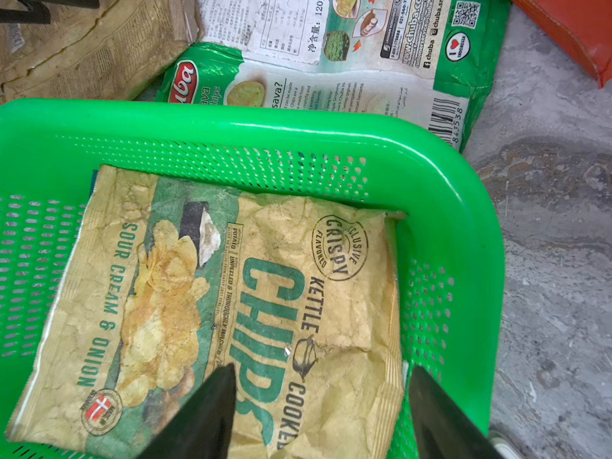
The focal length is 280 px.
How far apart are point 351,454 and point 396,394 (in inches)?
1.78

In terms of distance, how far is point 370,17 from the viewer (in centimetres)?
23.2

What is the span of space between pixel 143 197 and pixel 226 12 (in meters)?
0.175

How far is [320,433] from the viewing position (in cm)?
18.4

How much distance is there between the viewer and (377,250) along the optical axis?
182mm

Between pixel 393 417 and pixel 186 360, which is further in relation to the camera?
pixel 186 360

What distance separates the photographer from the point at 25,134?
0.713 ft

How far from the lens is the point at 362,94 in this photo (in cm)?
22.3

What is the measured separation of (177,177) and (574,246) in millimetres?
307

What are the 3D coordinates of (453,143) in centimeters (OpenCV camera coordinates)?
(11.4, -6.2, 20.8)

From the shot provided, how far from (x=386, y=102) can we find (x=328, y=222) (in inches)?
4.06

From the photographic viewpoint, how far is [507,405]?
198 millimetres

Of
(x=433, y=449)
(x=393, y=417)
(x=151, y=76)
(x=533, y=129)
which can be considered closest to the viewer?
(x=433, y=449)

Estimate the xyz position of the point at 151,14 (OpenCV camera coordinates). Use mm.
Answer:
(-147, -193, 273)

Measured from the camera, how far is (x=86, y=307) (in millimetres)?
240

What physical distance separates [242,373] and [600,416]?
0.801 ft

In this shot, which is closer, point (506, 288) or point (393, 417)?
point (393, 417)

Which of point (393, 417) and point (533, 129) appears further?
point (533, 129)

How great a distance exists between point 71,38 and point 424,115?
37.3 centimetres

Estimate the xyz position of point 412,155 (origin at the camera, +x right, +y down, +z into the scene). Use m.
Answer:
(0.051, -0.033, 0.130)

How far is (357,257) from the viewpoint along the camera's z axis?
185 mm

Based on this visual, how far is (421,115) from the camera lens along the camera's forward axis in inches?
8.29

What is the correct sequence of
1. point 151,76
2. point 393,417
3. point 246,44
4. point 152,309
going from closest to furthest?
point 393,417 → point 152,309 → point 246,44 → point 151,76
